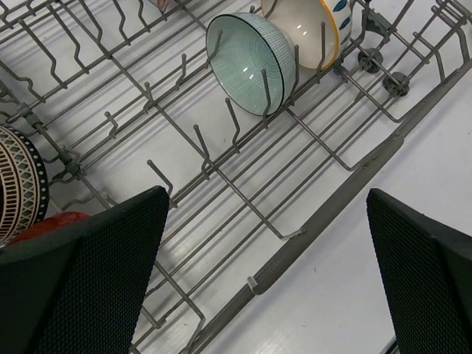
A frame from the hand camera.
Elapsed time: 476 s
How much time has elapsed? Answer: 476 s
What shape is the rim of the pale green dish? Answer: Round
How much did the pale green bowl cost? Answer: I can't tell its price from the photo.
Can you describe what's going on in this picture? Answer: A gripper's two dark fingers hang over a grey wire dish rack that holds a few bowls or cups, with a white surface underneath.
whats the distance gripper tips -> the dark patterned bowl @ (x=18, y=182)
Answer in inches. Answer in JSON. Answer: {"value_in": 9.8}
